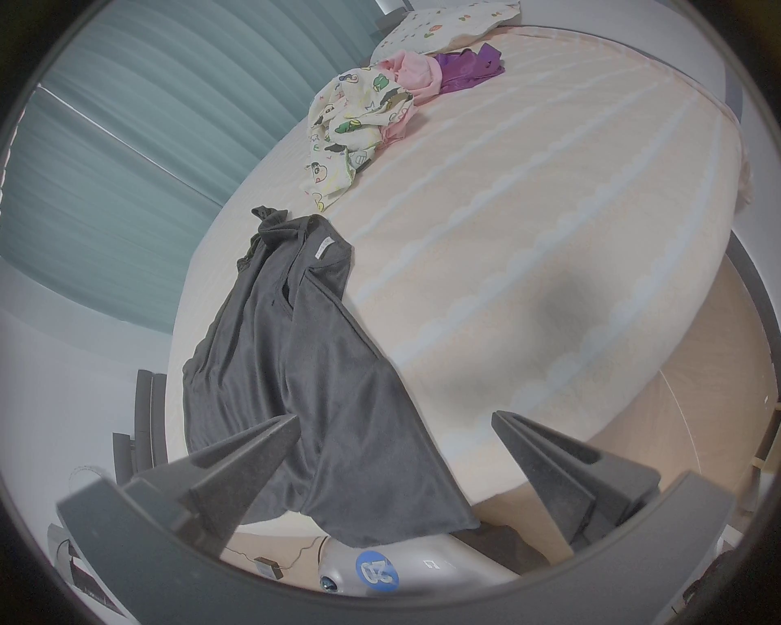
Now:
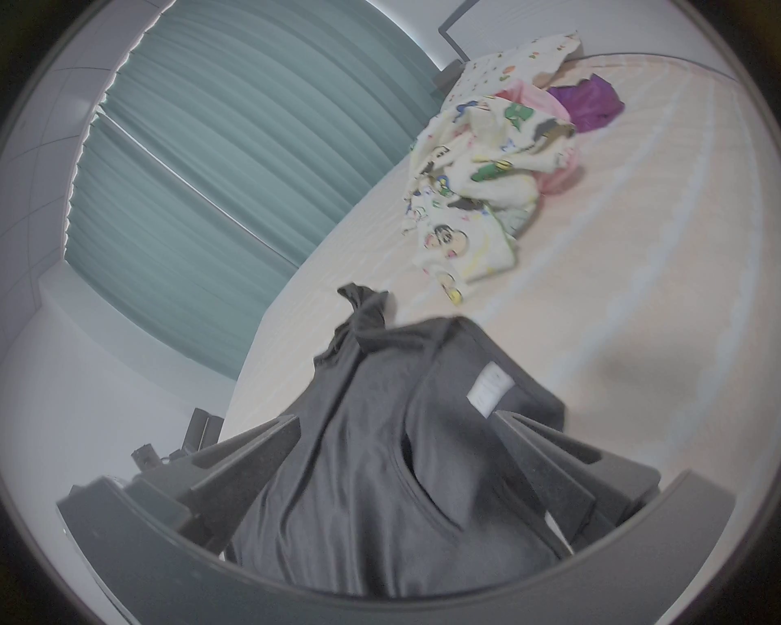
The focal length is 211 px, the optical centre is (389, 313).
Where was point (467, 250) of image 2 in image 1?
[326, 177]
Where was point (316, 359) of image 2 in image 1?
[239, 262]
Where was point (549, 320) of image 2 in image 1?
[361, 212]
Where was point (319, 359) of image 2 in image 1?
[241, 261]
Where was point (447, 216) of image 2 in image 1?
[320, 156]
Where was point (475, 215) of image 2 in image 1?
[336, 155]
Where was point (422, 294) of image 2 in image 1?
[306, 209]
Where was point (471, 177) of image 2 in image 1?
[335, 130]
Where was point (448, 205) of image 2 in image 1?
[325, 148]
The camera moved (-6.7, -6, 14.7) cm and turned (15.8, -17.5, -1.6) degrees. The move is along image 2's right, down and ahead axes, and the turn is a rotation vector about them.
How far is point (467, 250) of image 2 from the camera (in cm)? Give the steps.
Same point in image 1: (326, 177)
Lens distortion: too large to triangulate
Depth by eye ≈ 18.2 cm
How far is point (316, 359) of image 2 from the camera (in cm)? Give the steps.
Same point in image 1: (239, 262)
Lens distortion: too large to triangulate
Depth by eye ≈ 30.2 cm
